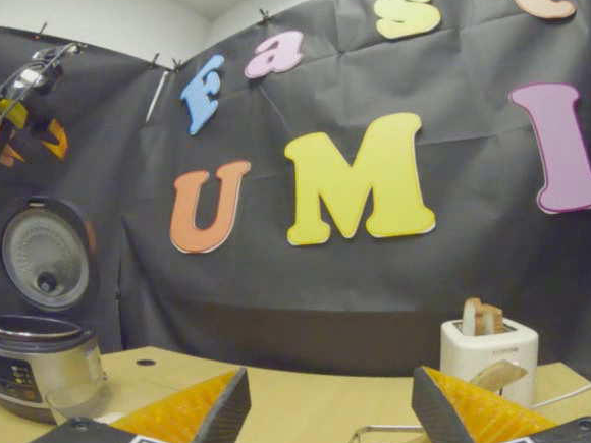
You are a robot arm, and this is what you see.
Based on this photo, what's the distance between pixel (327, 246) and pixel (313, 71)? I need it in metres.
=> about 0.579 m
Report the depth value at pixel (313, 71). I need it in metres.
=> about 0.892 m
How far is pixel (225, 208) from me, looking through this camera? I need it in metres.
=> about 0.972 m
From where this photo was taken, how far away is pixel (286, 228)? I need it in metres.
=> about 0.835 m
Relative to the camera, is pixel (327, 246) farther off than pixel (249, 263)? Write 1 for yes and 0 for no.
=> 0
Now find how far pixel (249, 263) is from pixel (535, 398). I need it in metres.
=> about 0.753 m
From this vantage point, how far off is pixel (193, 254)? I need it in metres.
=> about 1.024 m
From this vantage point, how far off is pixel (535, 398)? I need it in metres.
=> about 0.370 m
